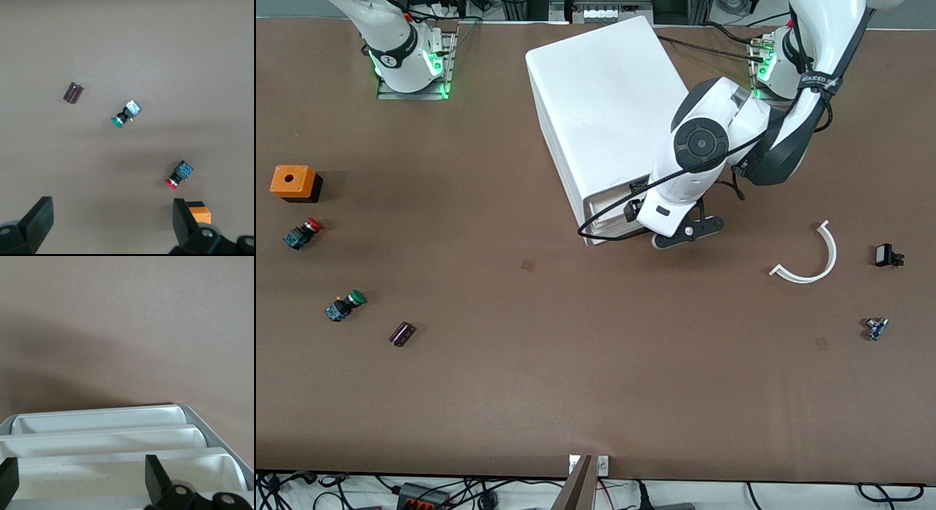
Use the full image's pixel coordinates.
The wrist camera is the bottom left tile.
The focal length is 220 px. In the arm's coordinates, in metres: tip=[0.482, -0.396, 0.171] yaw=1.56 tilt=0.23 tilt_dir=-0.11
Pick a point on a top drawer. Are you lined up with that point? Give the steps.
Top drawer: at (95, 473)
Where the gripper would land: (92, 383)
Error right in the picture ~ 0.007 m
Error up in the picture ~ -0.036 m
Picture right, in the arm's axes = (cos(yaw), sin(yaw)) = (cos(1.56), sin(1.56)) = (0.011, 1.000)
Picture up, in the arm's axes = (-sin(yaw), cos(yaw)) = (-1.000, 0.011)
Move = error right * picture right + error up * picture up = 0.007 * (0.011, 1.000) + (-0.036) * (-1.000, 0.011) = (0.036, 0.007) m
Target = tip + move = (0.482, -0.396) + (0.036, 0.007) = (0.518, -0.389) m
Distance to move = sqrt(0.036**2 + 0.007**2) = 0.037 m
Lined up (within 0.02 m)? 0.037 >= 0.02, so no
